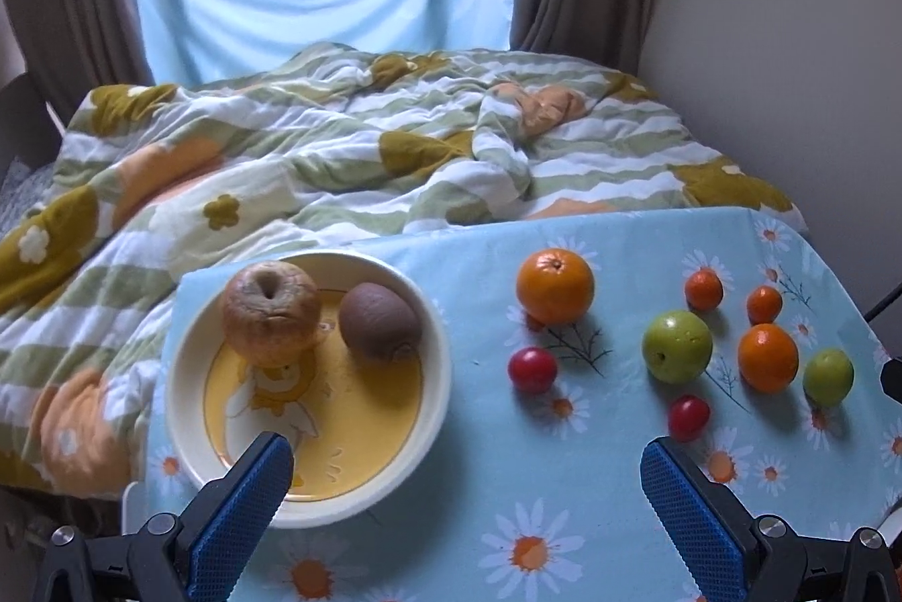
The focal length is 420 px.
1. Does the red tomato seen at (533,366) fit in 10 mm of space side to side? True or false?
false
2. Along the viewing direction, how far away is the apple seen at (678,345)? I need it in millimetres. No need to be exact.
256 mm
